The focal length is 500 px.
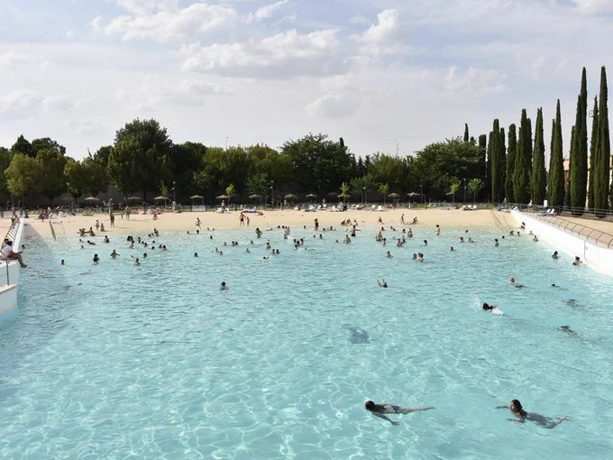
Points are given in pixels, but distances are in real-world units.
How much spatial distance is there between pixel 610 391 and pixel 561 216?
4365 centimetres

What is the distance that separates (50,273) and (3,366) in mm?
14967

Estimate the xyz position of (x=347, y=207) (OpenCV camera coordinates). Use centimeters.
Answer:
(594, -320, 7275)

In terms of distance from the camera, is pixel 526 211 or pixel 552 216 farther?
pixel 526 211

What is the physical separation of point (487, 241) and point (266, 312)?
2560 cm

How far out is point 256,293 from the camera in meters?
21.9

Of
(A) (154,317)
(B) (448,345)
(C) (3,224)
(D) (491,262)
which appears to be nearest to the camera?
(B) (448,345)

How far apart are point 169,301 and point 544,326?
14.0m

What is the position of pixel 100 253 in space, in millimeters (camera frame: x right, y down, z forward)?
(-14072, 1632, 34344)

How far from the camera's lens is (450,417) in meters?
10.5

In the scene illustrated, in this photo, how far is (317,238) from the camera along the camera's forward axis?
42.6 meters

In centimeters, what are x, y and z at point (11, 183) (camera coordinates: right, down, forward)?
(-4140, -651, 7050)

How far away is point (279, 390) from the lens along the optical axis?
1179 centimetres

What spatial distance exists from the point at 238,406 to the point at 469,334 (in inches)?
316

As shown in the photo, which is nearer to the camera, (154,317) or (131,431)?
(131,431)

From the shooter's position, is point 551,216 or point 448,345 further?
point 551,216

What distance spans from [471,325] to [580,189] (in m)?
39.8

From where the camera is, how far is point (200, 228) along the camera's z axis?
166 ft

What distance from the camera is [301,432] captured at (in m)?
10.1

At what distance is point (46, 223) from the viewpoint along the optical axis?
53.4m

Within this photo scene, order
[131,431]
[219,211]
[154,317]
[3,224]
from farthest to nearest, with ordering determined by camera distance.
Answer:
[219,211]
[3,224]
[154,317]
[131,431]

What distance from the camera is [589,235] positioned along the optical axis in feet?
92.9

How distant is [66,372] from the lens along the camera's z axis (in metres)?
12.9
